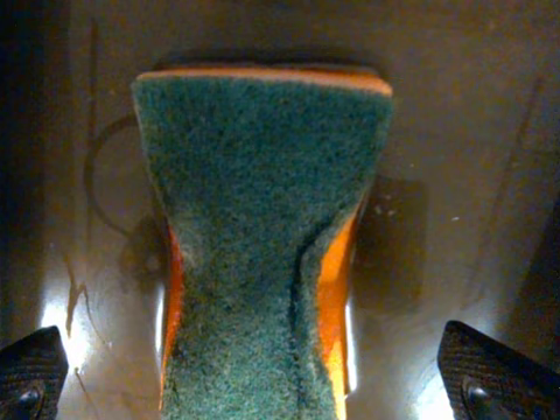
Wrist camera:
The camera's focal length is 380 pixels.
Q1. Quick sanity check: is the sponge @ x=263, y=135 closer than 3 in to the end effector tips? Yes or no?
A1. yes

